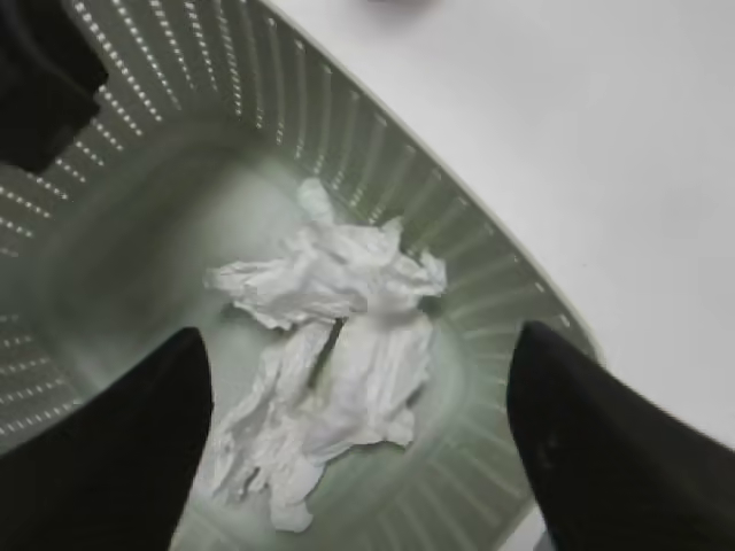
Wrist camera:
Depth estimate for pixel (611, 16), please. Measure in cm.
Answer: 28.7 cm
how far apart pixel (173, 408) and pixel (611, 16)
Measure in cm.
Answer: 28.5 cm
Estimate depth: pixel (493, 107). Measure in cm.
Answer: 27.5 cm
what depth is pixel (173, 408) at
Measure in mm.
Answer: 99 mm
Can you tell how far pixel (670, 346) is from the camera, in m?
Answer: 0.246 m
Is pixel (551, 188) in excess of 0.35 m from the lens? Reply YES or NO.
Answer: NO
